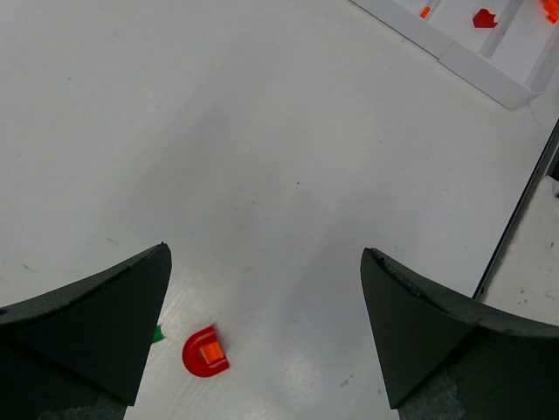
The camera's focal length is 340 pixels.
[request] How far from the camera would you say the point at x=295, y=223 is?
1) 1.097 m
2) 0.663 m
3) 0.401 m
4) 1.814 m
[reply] 3) 0.401 m
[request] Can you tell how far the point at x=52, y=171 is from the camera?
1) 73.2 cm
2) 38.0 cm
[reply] 2) 38.0 cm
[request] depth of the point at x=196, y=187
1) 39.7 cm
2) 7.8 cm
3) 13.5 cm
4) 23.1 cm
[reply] 1) 39.7 cm
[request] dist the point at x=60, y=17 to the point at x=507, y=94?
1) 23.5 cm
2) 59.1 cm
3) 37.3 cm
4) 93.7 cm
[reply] 2) 59.1 cm
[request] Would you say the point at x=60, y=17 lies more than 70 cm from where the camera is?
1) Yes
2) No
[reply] 2) No
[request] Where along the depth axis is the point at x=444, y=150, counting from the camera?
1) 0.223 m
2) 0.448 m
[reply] 2) 0.448 m
